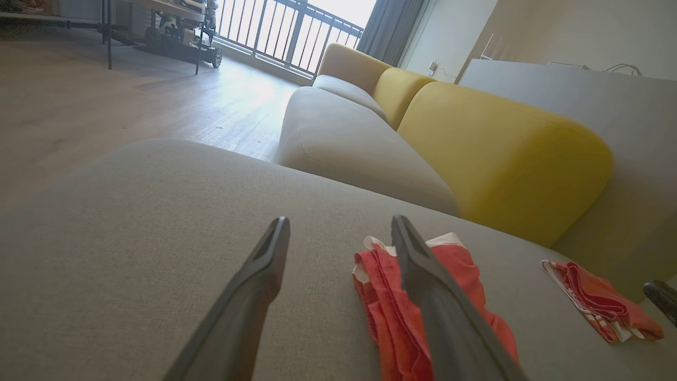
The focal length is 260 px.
What's the distance between point column 487, row 42 and point column 80, row 91? [cm] Round it.
Answer: The distance is about 243 centimeters.
What's the distance between point column 582, row 120 and point column 229, row 137? [cm] Round it.
Answer: The distance is about 156 centimeters.
What's the distance between point column 576, row 272 and point column 523, row 65? [cm] Round it.
Answer: The distance is about 126 centimeters.
Depth comparison between point column 582, row 120 and point column 576, row 272: which is farther?
Answer: Point column 582, row 120 is the farther one.
For this image, determine the depth of point column 229, row 137. [cm] Round it.
Answer: It's about 141 centimeters away.
Is point column 434, row 52 less than 200 centimeters out from the lens? Reply YES or NO.
Answer: NO
Is point column 523, row 65 in excess of 80 centimeters from the lens? Reply YES or NO.
Answer: YES
